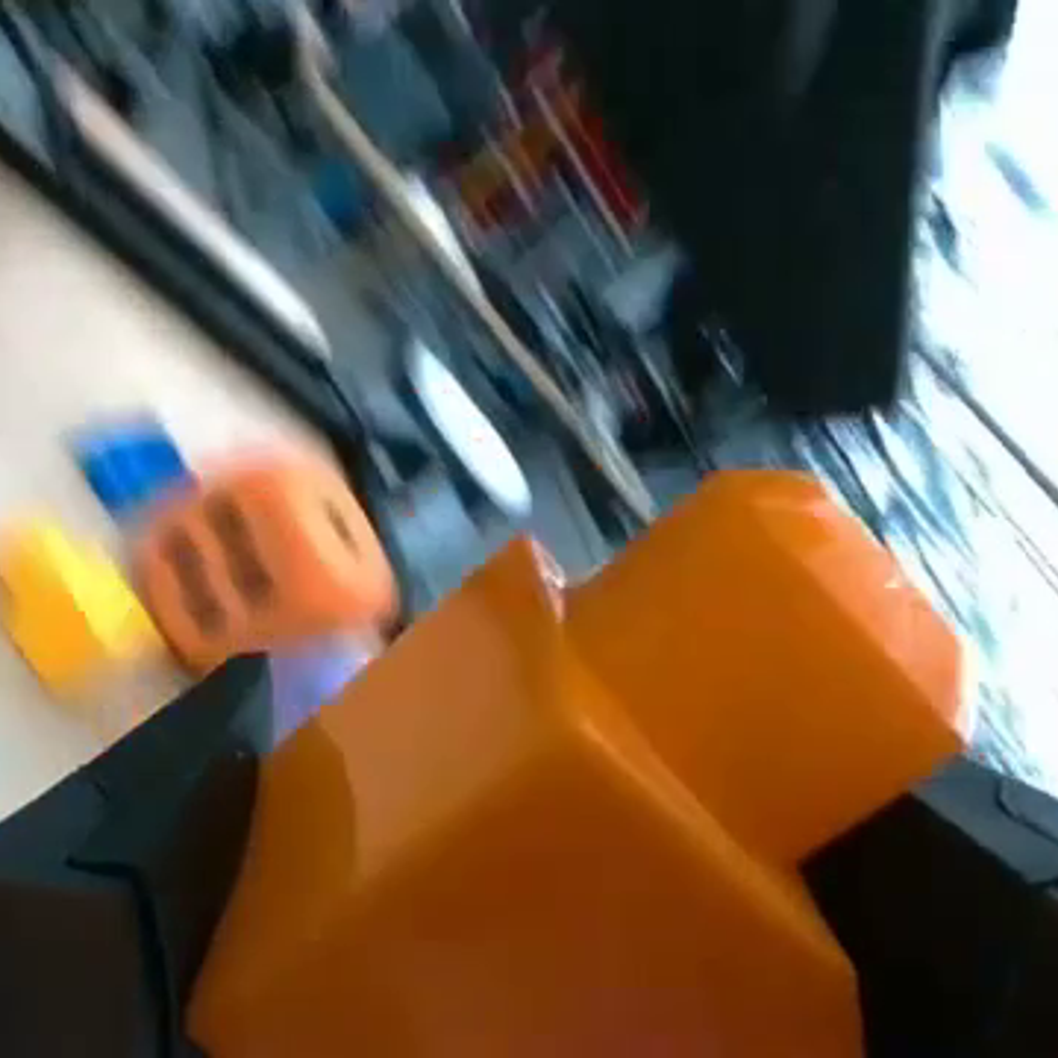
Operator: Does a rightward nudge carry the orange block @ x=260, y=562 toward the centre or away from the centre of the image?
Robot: toward the centre
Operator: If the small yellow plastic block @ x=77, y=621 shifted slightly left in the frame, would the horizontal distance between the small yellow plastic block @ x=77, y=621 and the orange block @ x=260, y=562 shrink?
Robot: no
